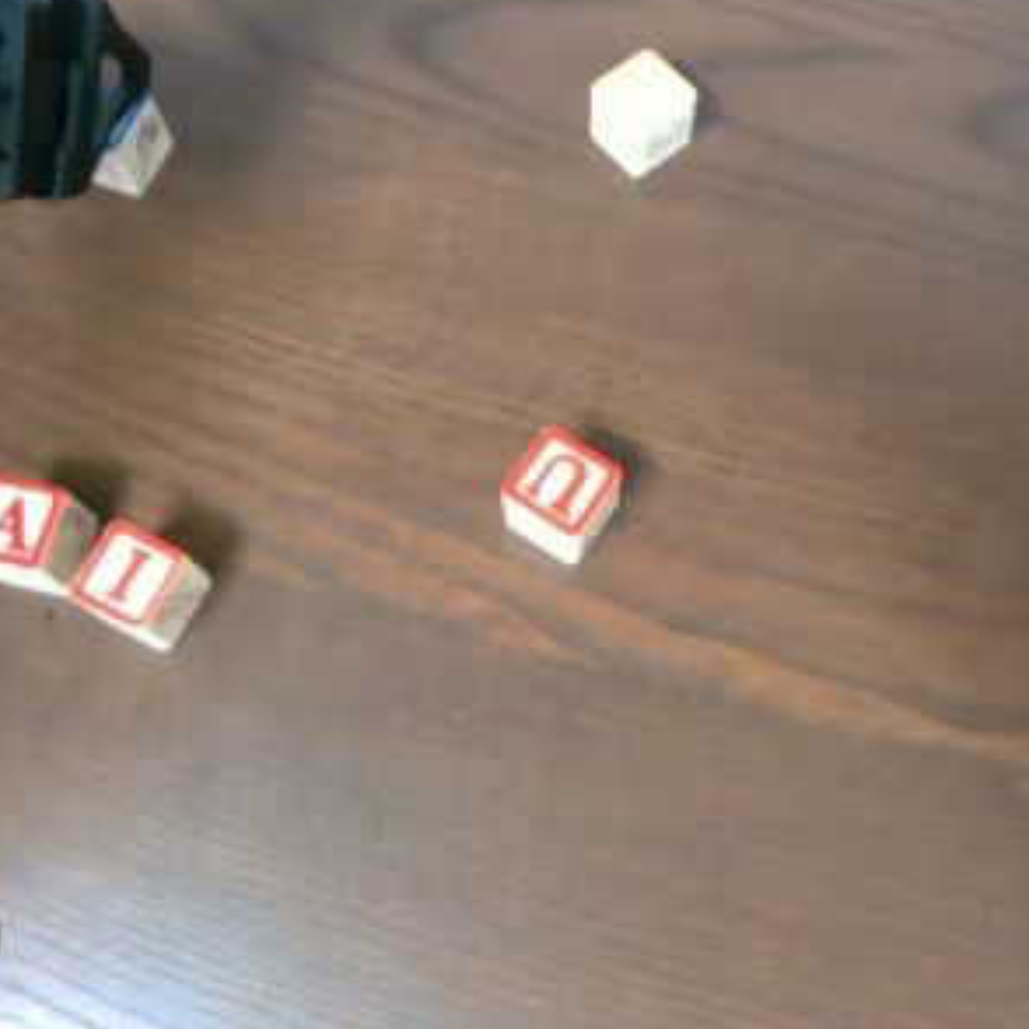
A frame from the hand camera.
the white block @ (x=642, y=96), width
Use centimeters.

4.0cm wide.

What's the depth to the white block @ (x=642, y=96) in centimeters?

Close to 43.7cm.

